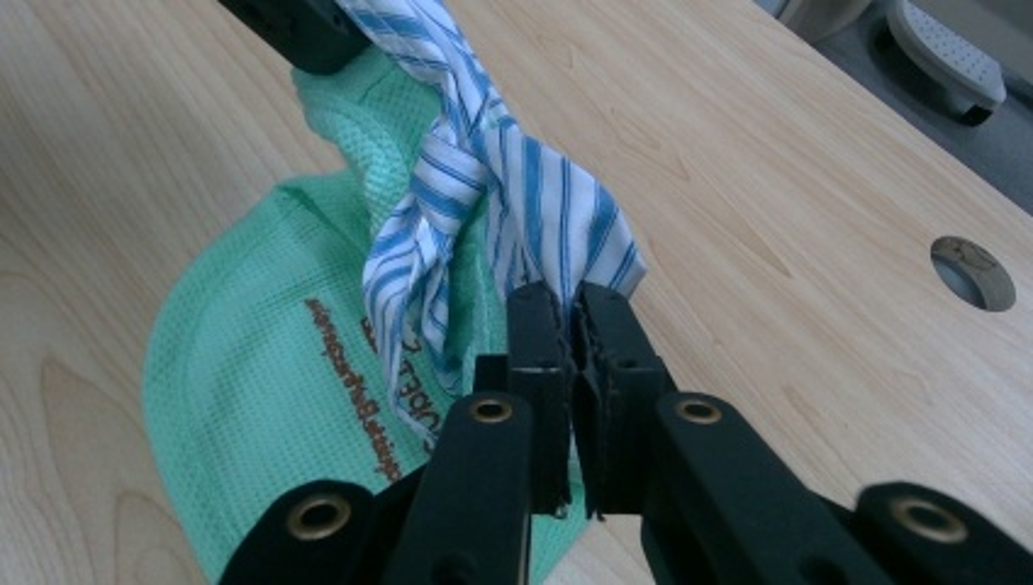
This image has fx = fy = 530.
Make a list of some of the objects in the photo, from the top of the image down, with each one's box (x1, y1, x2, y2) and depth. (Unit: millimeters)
1. gray office chair: [875, 0, 1006, 127]; 1336 mm
2. green mesh bag: [144, 49, 585, 583]; 188 mm

